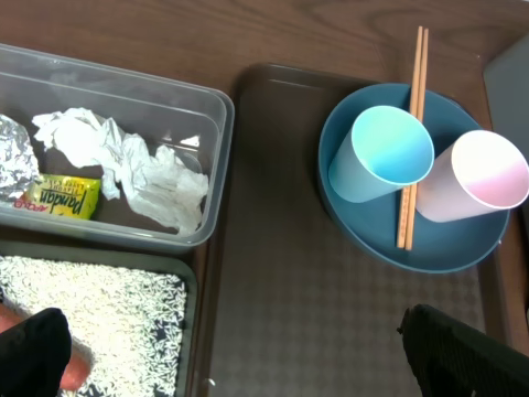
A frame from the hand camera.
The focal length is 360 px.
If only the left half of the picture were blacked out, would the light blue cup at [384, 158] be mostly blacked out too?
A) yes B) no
B
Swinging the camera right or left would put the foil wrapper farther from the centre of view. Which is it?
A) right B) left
A
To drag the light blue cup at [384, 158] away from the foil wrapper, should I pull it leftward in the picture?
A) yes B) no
B
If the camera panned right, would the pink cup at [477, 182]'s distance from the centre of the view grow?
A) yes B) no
B
